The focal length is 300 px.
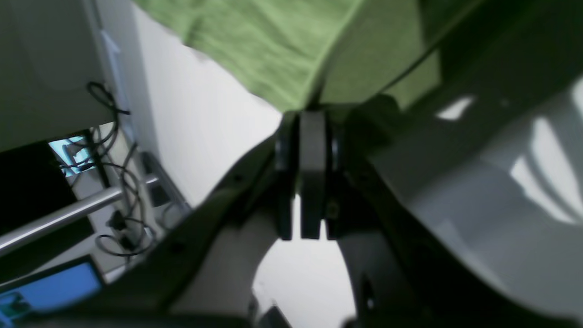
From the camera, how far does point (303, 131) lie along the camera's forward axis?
0.099 metres

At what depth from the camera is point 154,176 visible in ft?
2.224

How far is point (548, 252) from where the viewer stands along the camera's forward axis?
0.460 ft

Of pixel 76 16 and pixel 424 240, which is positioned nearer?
pixel 424 240

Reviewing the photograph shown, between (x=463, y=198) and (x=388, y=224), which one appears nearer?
(x=388, y=224)

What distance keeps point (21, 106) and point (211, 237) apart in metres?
0.719

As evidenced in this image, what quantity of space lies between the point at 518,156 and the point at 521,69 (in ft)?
0.133

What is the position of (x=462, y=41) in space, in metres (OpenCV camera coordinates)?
(0.074, -0.053, 0.123)

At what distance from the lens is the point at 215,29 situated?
0.255 meters

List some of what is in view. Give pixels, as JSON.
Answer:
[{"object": "T-shirt", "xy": [259, 22]}]

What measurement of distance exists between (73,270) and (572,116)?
35.29 inches

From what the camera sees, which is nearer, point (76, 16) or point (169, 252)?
point (169, 252)

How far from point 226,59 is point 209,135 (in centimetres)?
12.6

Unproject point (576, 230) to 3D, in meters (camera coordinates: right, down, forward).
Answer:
(0.128, 0.030, 0.128)

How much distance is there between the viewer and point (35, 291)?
700 millimetres

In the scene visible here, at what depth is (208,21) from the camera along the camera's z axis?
0.845 ft

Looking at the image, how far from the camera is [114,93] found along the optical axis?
2.141ft

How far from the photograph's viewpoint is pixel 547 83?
4.56 inches
